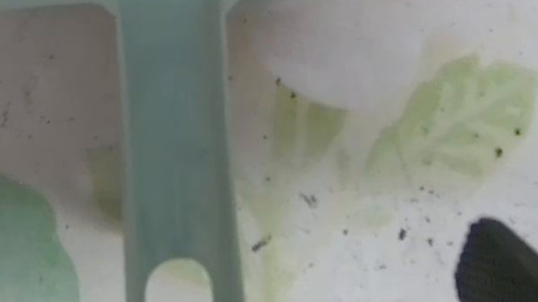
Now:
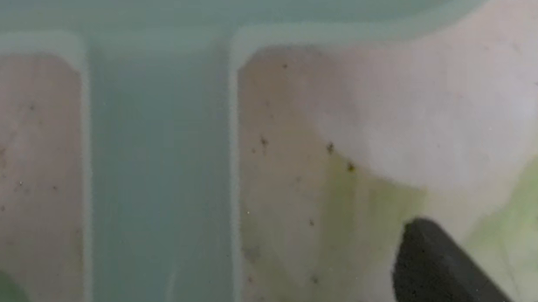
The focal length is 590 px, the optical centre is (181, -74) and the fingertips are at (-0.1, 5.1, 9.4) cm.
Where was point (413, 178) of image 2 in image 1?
[337, 102]
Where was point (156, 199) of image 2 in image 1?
[169, 107]
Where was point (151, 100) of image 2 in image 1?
[165, 37]
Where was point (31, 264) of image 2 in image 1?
[53, 178]
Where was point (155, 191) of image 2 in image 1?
[167, 101]
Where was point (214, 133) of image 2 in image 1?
[208, 59]
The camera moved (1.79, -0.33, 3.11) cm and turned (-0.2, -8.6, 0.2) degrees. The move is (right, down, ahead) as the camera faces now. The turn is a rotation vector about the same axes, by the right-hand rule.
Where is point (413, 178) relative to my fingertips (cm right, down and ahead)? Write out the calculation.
Same point in image 1: (337, 102)
Lens distortion: small
Corrected for the turn = (337, 102) rotated by (0.2, 8.6, -0.2) degrees = (437, 108)
Shift in y = 108 - 178 = -70 px
Pixels from centre = 108 - (-74) = 182 px
Depth = (focal length * move down - pixels from centre * move ahead) / shift = (590 * (-0.33) - 182 * 3.11) / (-70) = (-194.7 - 566.02) / (-70) = -760.72 / (-70) = 10.9 cm
Right of the camera ≈ 4.3 cm
Down from the camera ≈ 4.4 cm
Offset = (right, down, depth) - fingertips = (4.3, 4.4, 10.9) - (-0.1, 5.1, 9.4) = (4.4, -0.7, 1.5) cm
Between the fingers? no
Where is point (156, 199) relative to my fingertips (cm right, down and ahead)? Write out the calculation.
Same point in image 1: (169, 107)
Lens distortion: small
Corrected for the turn = (169, 107) rotated by (0.2, 8.6, -0.2) degrees = (259, 106)
Shift in x = 259 - 156 = 103 px
Pixels from centre = 259 - 181 = 78 px
Depth = (focal length * move right - pixels from centre * move ahead) / shift = (590 * 1.79 - 78 * 3.11) / 103 = (1056.1 - 242.58) / 103 = 813.52 / 103 = 7.9 cm
Right of the camera ≈ -0.3 cm
Down from the camera ≈ 3.4 cm
Offset = (right, down, depth) - fingertips = (-0.3, 3.4, 7.9) - (-0.1, 5.1, 9.4) = (-0.2, -1.7, -1.5) cm
Between the fingers? no
